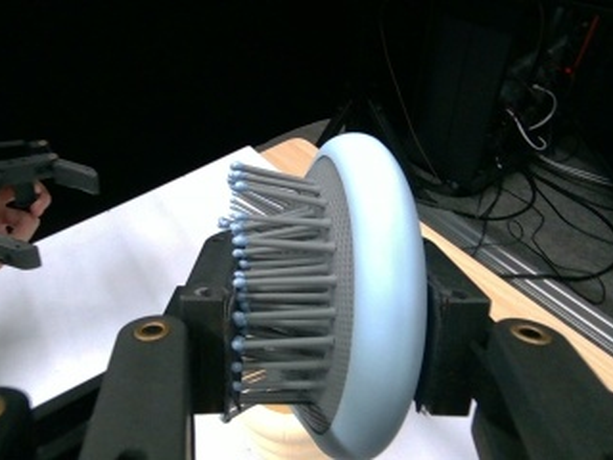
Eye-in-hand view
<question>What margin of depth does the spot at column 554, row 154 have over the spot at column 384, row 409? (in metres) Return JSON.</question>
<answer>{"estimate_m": 1.661}</answer>
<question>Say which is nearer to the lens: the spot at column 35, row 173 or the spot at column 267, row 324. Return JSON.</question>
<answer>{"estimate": "spot at column 267, row 324"}</answer>
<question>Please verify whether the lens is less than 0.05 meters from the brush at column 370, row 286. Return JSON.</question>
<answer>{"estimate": false}</answer>
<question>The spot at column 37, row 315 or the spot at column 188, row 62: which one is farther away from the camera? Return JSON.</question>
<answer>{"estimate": "spot at column 188, row 62"}</answer>
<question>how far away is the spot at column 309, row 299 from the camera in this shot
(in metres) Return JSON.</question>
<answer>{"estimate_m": 0.082}</answer>
